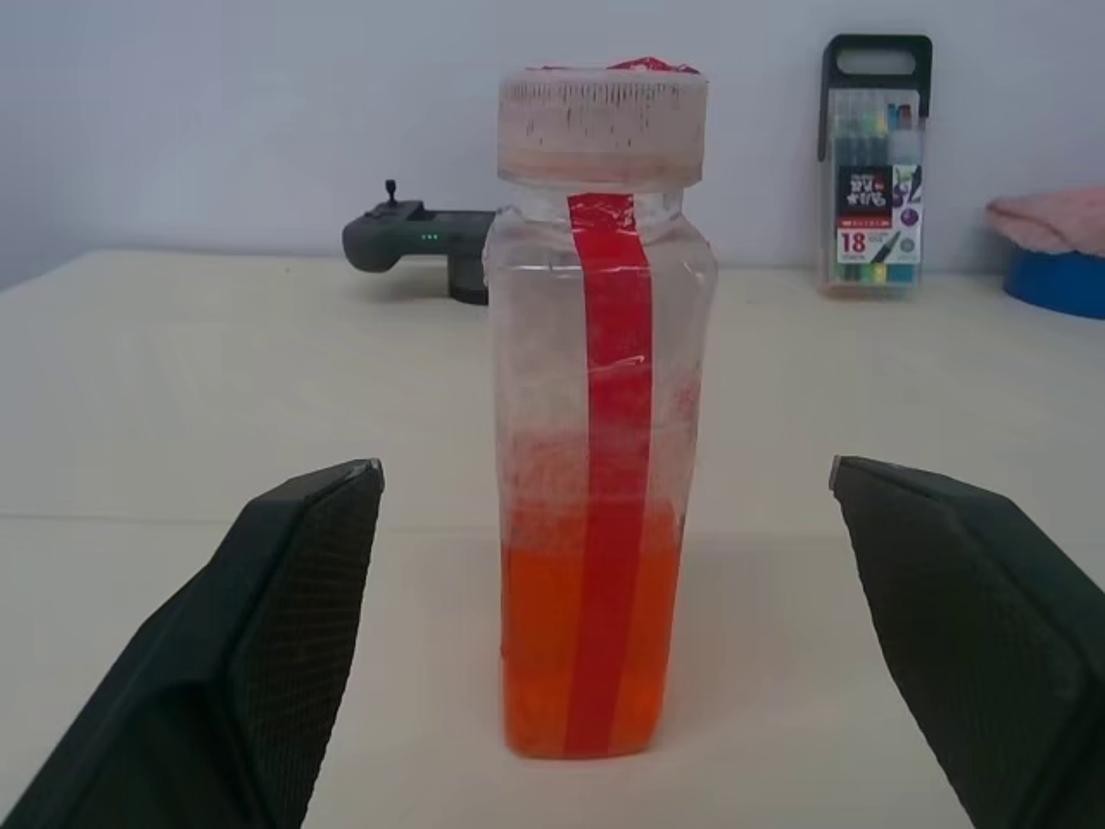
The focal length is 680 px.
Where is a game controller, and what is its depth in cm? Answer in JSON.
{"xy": [392, 232], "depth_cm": 46.8}
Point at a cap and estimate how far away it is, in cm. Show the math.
Location: (624, 128)
Edge pixels: (499, 125), (703, 125)
Size in the image = 703 - 499 = 204 px
Actual size ≈ 3.8 cm
Distance from the camera = focal length × actual size / size in the image = 680 × 3.8 / 204 = 12.7 cm
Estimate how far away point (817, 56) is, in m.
0.534
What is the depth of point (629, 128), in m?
0.119
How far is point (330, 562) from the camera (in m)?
0.080
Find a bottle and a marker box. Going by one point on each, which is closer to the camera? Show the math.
Bottle: pixel (599, 272), depth ≈ 12.3 cm
Marker box: pixel (876, 76), depth ≈ 52.6 cm
Depths: 12.3 < 52.6
Answer: bottle
